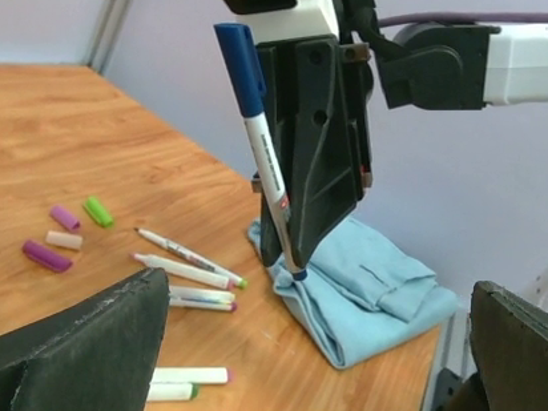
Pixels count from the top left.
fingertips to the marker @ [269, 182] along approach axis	9.5 cm
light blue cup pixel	not found
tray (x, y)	tray not visible
